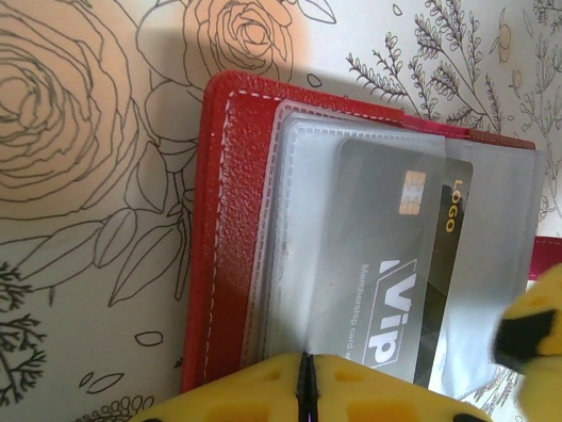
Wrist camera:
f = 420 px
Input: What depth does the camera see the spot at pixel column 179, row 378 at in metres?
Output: It's 0.084 meters away.
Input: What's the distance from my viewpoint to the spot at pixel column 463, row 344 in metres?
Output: Somewhere near 0.137 meters.
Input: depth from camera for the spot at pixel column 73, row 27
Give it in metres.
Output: Estimated at 0.065 meters.
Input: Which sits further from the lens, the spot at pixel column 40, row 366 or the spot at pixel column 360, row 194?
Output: The spot at pixel column 360, row 194 is farther.
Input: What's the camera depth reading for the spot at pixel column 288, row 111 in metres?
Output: That's 0.078 meters.
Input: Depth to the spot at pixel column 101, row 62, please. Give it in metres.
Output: It's roughly 0.068 meters from the lens.
